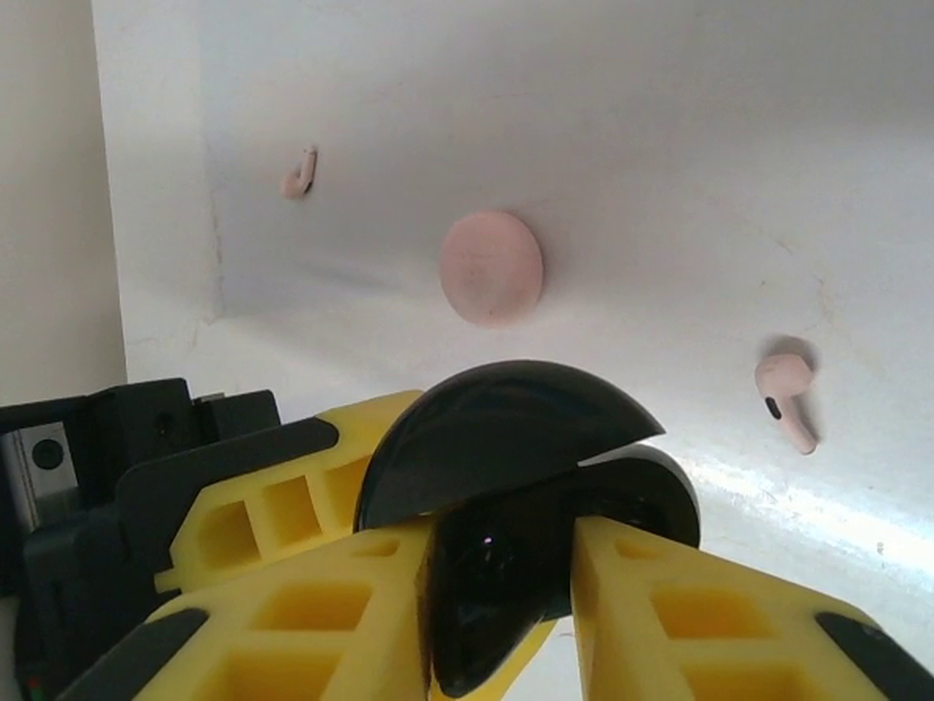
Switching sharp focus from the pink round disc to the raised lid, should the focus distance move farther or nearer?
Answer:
Nearer
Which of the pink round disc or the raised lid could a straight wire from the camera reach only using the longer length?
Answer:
The pink round disc
